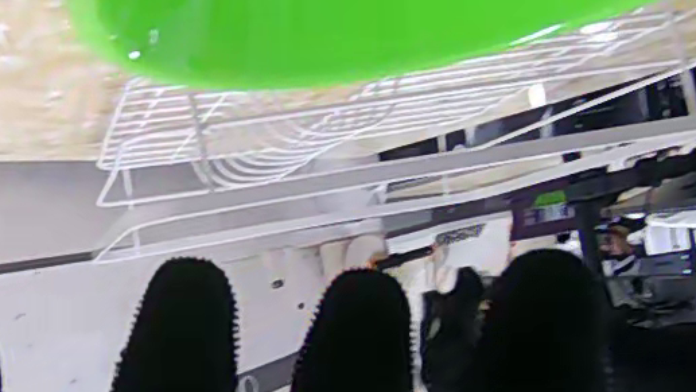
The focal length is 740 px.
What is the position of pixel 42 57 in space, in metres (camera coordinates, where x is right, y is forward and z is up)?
(-0.166, 0.398, 0.075)

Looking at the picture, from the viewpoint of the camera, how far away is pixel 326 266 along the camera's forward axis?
1.071 metres

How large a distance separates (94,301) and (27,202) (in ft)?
0.387

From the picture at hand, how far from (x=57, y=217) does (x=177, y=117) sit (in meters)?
0.189

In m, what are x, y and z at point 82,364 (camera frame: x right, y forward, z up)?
(-0.254, 0.667, -0.160)

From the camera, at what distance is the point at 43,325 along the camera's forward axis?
638 millimetres

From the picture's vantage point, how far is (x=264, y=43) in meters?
0.225

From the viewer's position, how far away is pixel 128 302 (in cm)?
73.3

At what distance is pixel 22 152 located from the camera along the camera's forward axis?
1.957ft

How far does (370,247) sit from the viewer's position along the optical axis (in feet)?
3.917

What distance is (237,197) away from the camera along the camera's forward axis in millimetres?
902

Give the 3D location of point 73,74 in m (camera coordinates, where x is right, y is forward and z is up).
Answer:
(-0.166, 0.442, 0.072)

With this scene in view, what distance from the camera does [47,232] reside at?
65.2 centimetres

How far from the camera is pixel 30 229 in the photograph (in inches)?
25.01
